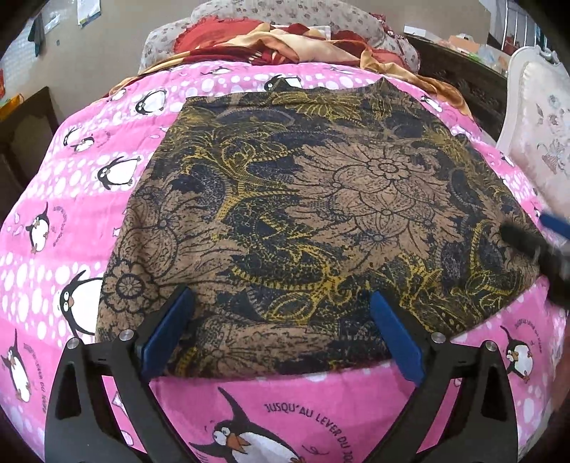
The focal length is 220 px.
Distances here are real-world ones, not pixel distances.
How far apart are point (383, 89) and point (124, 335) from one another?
35.1 centimetres

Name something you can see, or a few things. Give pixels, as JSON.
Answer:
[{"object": "crumpled red-and-tan blanket", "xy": [285, 43]}, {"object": "pink penguin-print quilt", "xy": [78, 199]}]

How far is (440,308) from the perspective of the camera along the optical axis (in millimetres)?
96

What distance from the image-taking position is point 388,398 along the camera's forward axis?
0.250 ft

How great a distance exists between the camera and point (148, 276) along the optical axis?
10.2 centimetres

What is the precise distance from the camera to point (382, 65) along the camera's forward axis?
0.343 m

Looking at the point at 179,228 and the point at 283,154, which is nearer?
the point at 179,228

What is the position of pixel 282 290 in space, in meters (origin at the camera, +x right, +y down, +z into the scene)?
(0.000, 0.028, 0.103)

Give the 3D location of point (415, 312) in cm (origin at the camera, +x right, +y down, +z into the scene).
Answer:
(7.1, 4.3, 9.5)

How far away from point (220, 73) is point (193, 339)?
328 millimetres

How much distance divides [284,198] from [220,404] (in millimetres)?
121

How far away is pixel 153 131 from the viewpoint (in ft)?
0.692

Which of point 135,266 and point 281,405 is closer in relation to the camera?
point 281,405

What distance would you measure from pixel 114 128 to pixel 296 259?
29.8 centimetres

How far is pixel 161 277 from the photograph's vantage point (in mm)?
104

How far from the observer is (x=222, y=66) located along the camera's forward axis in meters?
0.271

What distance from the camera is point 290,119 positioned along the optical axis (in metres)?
0.200

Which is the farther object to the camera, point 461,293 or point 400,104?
point 400,104
